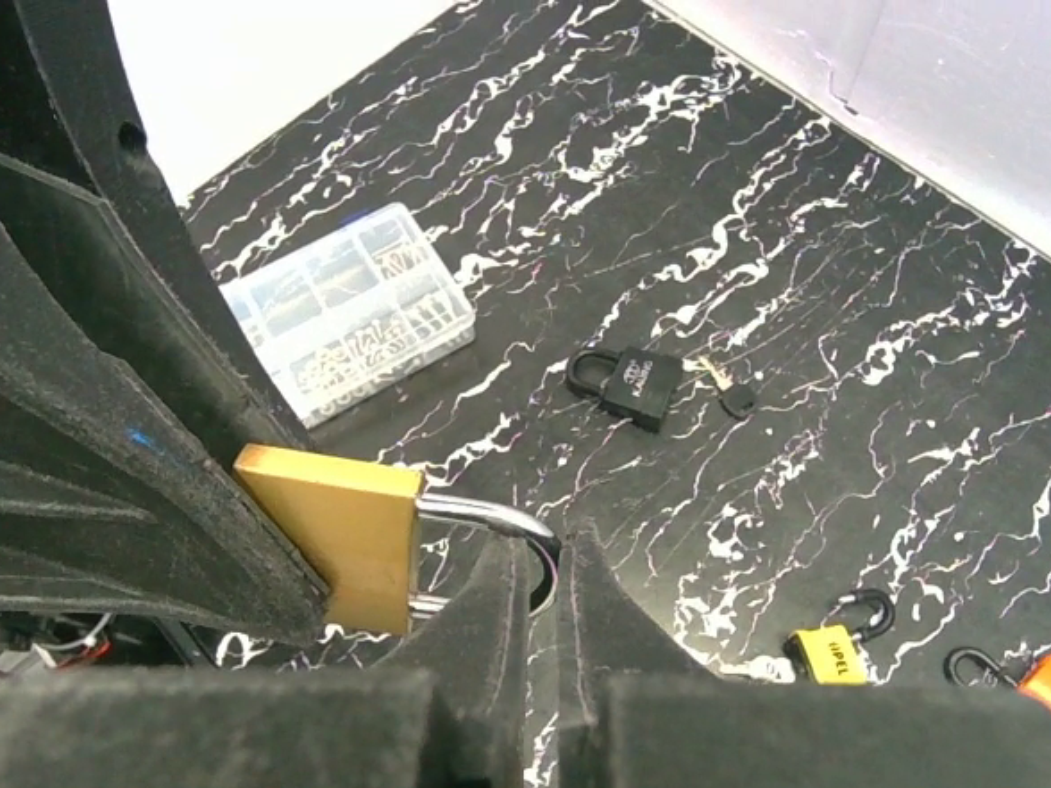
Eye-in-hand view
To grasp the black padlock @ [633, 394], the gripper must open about 5 centimeters.
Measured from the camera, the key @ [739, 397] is 61 centimeters away.
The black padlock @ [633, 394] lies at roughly 59 centimeters from the camera.
